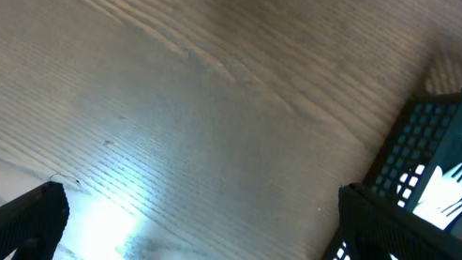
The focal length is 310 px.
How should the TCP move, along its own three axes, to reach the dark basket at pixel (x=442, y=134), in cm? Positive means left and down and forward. -21.3, 7.6, 14.8
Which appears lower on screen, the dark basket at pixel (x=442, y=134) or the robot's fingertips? The robot's fingertips
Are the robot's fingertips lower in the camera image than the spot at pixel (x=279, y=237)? No
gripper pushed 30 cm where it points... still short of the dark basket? No
